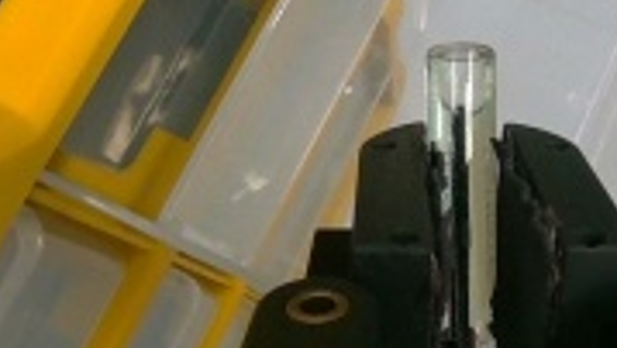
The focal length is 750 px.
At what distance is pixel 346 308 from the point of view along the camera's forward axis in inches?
2.87

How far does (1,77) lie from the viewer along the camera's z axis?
11.5 centimetres

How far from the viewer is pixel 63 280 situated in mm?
169

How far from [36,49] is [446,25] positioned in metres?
0.346

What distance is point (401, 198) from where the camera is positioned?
87 millimetres

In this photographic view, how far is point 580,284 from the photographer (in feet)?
0.245

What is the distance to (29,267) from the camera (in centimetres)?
13.6

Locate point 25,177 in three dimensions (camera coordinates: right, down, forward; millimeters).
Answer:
(-41, 0, 114)

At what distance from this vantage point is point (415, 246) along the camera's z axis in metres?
0.078

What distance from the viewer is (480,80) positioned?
0.091 meters

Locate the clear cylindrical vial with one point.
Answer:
(460,122)

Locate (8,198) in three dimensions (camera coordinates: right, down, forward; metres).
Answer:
(-0.042, 0.003, 0.112)

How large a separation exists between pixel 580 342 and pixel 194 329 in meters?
0.215
